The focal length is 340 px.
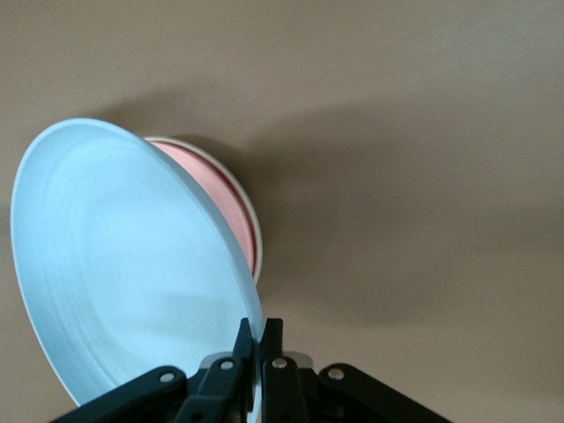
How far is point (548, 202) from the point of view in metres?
0.262

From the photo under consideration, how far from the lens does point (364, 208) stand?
0.303m

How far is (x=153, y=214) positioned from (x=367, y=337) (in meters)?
0.244

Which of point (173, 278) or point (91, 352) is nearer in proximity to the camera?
point (173, 278)

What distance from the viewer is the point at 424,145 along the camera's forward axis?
0.904ft

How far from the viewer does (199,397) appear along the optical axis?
3.66 inches

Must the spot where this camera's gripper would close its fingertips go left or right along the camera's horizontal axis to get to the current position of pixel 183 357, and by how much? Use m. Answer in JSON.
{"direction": "left", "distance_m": 0.054}

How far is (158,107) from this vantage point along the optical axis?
0.332 meters

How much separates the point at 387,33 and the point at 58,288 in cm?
30.3

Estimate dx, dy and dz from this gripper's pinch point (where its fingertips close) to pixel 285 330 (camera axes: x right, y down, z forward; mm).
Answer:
(12, 65, 195)

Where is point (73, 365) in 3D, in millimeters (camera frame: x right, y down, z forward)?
(-145, 105, 232)

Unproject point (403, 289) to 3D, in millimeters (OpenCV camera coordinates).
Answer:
(110, 71, 315)

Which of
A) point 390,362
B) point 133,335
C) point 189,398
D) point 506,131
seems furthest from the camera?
point 390,362

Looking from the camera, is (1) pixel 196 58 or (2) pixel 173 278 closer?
(2) pixel 173 278

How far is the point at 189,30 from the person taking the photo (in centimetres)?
30.2

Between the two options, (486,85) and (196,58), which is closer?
(486,85)

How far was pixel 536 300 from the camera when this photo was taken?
285 millimetres

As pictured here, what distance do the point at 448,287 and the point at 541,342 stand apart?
90mm

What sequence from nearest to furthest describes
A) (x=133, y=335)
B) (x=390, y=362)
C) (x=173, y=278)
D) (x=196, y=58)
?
(x=173, y=278)
(x=133, y=335)
(x=196, y=58)
(x=390, y=362)

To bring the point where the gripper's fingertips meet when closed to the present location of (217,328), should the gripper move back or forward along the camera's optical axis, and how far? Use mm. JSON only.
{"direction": "forward", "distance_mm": 39}

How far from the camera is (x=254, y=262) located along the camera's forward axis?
0.312 metres

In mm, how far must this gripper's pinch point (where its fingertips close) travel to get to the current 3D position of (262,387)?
58

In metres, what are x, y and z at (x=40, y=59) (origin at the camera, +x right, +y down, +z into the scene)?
(-0.252, -0.159, 0.350)

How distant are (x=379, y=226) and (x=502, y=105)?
0.132 meters

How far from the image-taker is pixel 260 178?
321mm

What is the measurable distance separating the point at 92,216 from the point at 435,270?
0.905ft

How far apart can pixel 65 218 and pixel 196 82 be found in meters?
0.167
